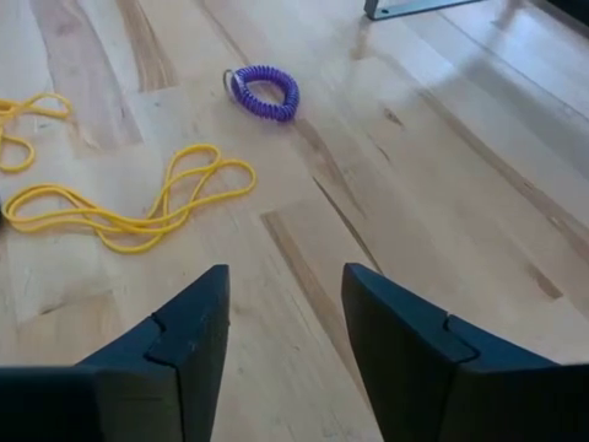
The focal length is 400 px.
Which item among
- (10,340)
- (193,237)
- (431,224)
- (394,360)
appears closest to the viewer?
(394,360)

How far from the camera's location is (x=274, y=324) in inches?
7.69

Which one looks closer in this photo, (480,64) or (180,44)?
(180,44)

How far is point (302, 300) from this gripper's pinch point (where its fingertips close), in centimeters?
9.8

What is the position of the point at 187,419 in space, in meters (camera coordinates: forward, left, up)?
(0.063, 0.017, -0.032)

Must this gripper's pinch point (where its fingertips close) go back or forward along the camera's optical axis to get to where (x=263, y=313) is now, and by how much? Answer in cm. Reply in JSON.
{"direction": "forward", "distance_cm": 8.8}

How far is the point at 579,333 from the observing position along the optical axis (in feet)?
0.723

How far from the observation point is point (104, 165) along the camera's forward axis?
0.234 metres

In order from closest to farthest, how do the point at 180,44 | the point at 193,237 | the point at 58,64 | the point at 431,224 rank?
the point at 193,237, the point at 431,224, the point at 58,64, the point at 180,44

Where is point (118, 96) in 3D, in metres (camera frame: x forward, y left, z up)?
(0.270, 0.124, 0.087)

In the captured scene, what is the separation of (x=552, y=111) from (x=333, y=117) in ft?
0.590

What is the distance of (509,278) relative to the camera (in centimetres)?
23.4

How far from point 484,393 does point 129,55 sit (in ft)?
1.059

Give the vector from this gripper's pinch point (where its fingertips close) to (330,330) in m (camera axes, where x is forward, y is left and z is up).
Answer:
(0.089, -0.017, -0.036)

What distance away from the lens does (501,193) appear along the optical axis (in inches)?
10.63

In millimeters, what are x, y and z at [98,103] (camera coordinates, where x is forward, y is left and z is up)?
(262, 134, 80)

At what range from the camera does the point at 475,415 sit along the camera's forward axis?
57 millimetres

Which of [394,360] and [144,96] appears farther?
[144,96]

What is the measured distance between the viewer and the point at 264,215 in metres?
0.231

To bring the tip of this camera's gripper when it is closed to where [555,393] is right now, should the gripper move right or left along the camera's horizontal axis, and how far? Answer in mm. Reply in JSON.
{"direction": "right", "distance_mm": 27}

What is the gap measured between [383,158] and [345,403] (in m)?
0.156

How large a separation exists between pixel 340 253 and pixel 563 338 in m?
0.120

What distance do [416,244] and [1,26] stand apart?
35.3 cm

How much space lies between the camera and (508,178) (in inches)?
11.00

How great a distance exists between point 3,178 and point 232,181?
5.27 inches

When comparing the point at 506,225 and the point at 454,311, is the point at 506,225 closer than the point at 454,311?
No

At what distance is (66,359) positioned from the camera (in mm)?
170
